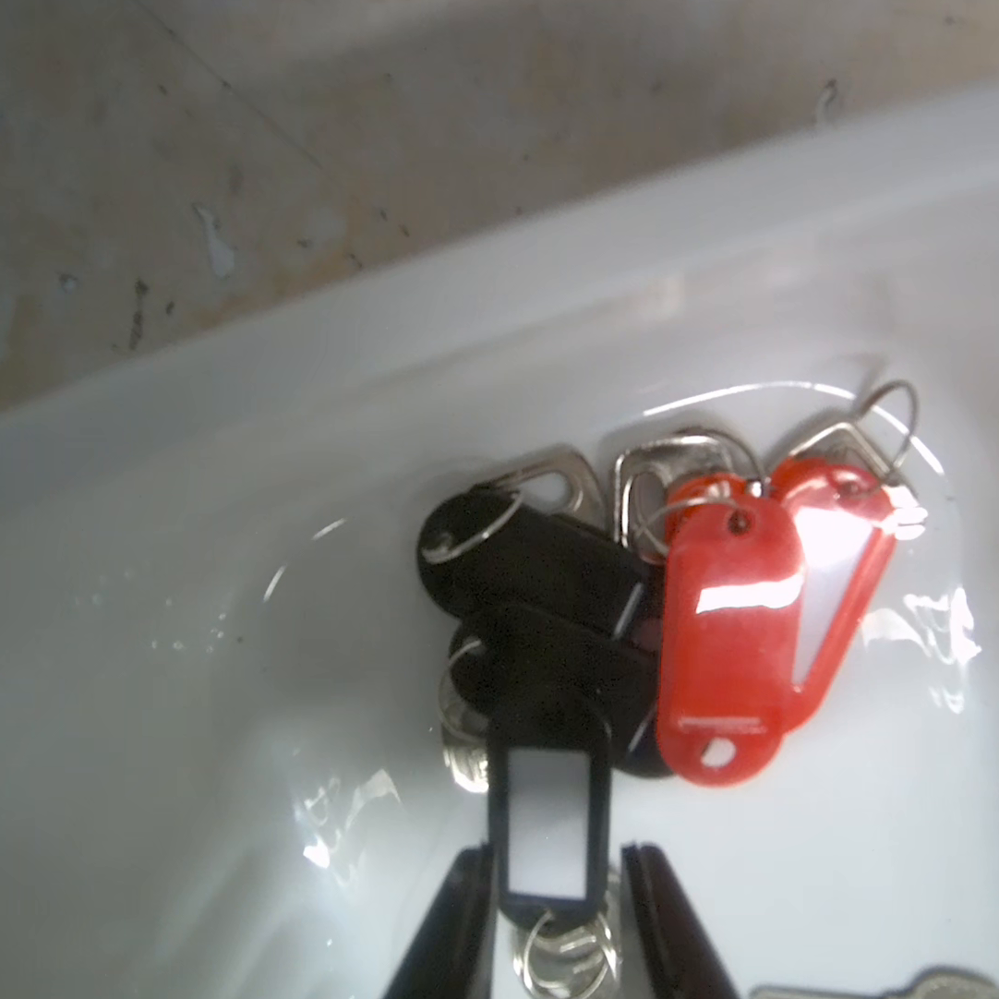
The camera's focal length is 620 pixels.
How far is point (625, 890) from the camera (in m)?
0.093
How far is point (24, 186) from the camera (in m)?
0.097
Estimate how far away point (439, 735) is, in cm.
11.5
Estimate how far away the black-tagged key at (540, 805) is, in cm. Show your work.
Actual span ~ 1.9 cm
Edges: (488, 806), (608, 805)
Span in pixels = sqrt((608 - 488)**2 + (806 - 805)**2) = 120 px
Depth = focal length * actual span / span in pixels = 620 * 1.9 / 120 = 9.8 cm
